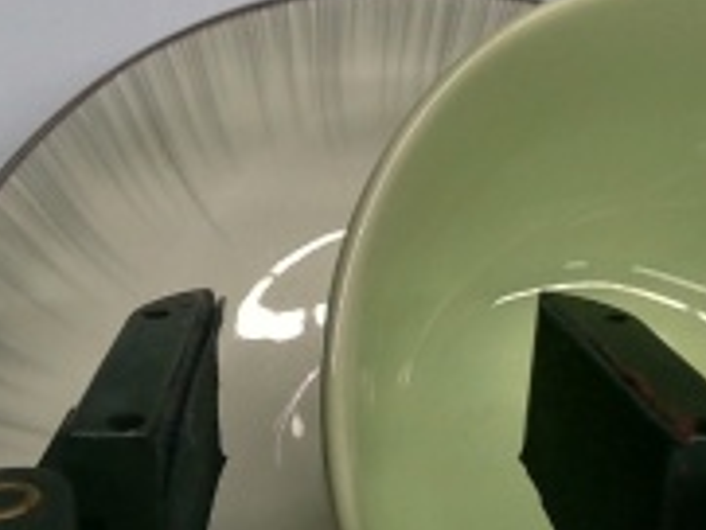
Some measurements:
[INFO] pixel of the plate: (134,185)
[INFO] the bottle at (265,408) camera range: Not in frame.
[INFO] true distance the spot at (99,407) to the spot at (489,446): 0.09 m.
